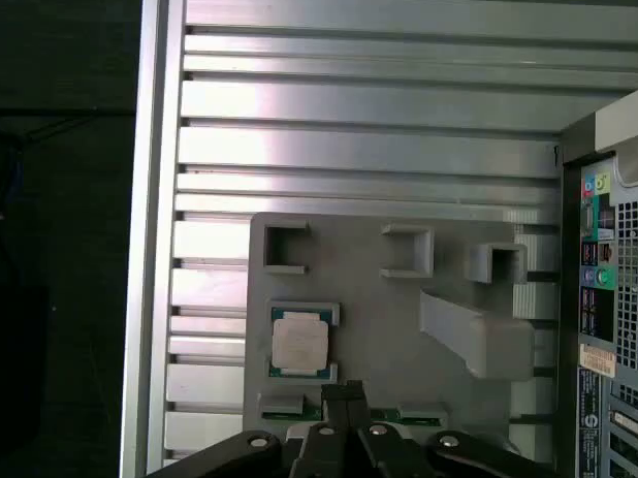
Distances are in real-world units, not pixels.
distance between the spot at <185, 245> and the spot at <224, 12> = 202 mm
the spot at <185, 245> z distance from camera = 345 mm
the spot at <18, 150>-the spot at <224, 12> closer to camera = the spot at <224, 12>
